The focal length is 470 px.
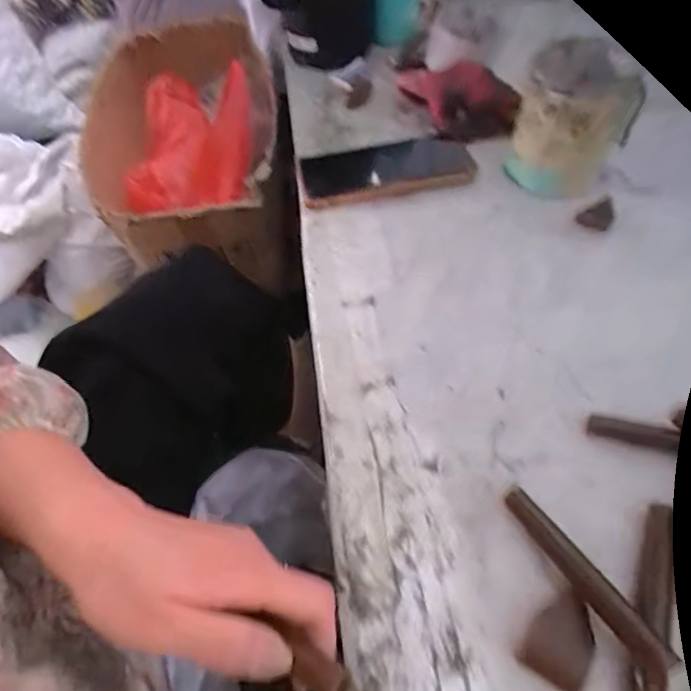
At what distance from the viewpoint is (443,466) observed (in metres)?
0.28

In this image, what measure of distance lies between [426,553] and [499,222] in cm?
29.0

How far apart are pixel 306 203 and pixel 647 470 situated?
0.34 metres

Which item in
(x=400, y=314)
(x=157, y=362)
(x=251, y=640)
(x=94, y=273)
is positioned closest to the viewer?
(x=251, y=640)

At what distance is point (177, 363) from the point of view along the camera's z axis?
0.47m

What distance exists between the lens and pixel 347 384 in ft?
1.04

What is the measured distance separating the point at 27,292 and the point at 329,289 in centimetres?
97.4

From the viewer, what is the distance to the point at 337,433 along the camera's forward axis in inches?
11.62

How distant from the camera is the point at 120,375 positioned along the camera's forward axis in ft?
1.50

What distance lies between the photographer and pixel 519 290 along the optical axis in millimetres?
355

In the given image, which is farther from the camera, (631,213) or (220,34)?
(220,34)

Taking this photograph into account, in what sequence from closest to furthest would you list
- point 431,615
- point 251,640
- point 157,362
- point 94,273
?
point 251,640
point 431,615
point 157,362
point 94,273

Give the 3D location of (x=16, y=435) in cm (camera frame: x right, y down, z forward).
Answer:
(-18.4, 5.0, 26.1)

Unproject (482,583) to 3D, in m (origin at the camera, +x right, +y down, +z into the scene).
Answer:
(0.070, 0.122, 0.237)

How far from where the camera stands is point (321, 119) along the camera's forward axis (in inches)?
21.83

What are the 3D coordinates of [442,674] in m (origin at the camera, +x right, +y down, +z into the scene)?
(0.045, 0.153, 0.214)

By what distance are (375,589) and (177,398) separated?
1.036 ft

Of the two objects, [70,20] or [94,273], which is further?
[70,20]

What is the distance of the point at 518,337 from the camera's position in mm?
328

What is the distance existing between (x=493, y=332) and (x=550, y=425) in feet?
0.25

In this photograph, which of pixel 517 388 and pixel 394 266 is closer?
pixel 517 388

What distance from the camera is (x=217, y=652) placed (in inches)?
7.24

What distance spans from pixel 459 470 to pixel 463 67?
42.8 cm
